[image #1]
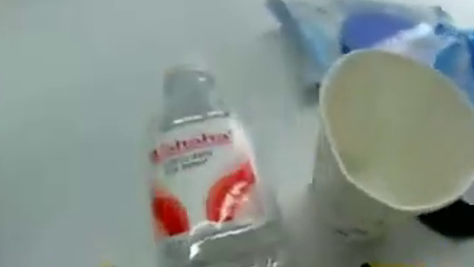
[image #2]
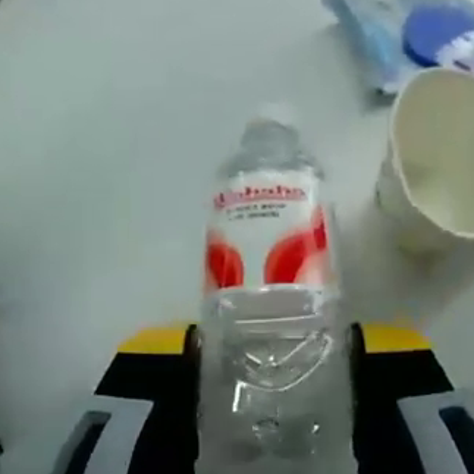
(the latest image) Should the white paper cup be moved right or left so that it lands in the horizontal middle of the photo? left
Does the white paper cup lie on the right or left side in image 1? right
